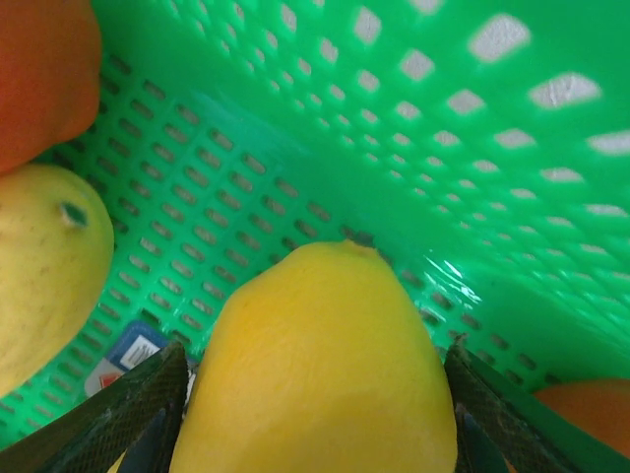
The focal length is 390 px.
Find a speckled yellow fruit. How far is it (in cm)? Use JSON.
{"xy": [55, 224], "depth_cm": 8.6}
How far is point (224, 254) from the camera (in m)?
0.12
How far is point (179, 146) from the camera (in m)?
0.11
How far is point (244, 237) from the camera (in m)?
0.11
